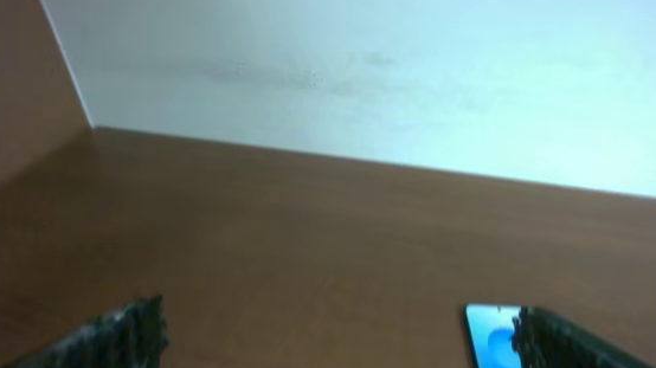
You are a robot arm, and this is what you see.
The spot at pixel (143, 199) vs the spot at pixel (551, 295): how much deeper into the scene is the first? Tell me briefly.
Close to 5.3 inches.

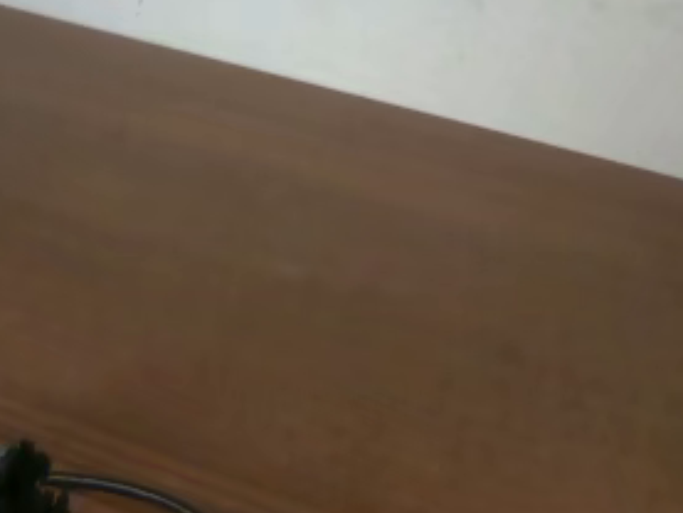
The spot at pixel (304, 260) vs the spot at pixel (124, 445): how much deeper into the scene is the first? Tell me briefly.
Close to 4.6 inches.

